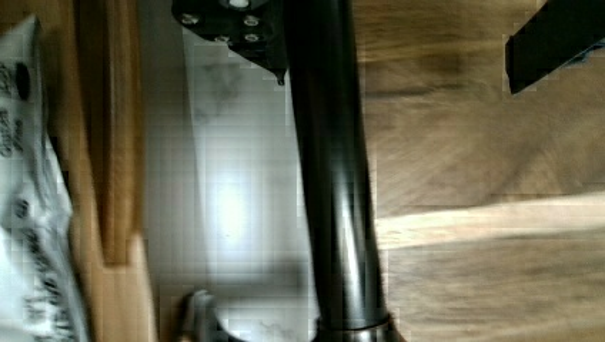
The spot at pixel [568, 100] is 0 cm above the counter.
